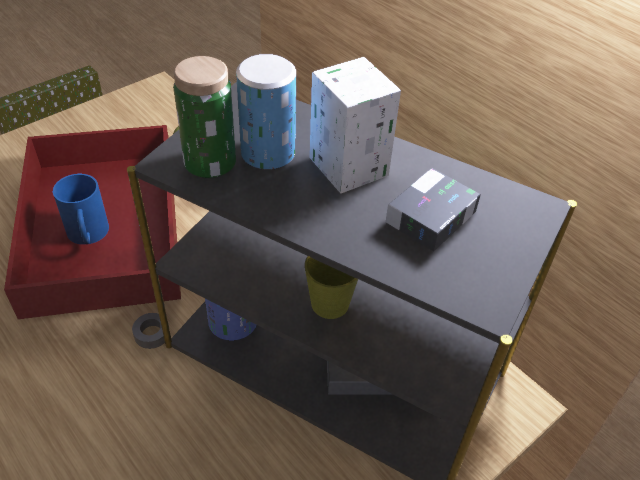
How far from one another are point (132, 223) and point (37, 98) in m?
1.423

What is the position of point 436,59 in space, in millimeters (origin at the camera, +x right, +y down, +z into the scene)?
(223, -345, 1320)

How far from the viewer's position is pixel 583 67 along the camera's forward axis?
1.081 m

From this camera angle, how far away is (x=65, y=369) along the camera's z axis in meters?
1.051

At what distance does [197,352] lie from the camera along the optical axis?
3.503ft

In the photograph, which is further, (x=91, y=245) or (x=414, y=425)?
(x=91, y=245)

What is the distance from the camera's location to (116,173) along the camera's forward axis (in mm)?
1357

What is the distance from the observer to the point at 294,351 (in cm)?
107.5

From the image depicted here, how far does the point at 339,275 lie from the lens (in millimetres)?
911

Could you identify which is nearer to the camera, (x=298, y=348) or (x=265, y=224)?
(x=265, y=224)

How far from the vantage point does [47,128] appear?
145.1 cm

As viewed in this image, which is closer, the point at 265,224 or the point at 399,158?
the point at 265,224

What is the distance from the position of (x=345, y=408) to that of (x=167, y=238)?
18.17 inches

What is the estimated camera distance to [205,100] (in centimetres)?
73.1

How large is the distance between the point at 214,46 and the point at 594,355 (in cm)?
262.1

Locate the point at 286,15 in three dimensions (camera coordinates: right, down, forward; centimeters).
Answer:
(-7.9, -53.2, 163.5)

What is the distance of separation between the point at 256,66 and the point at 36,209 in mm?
703
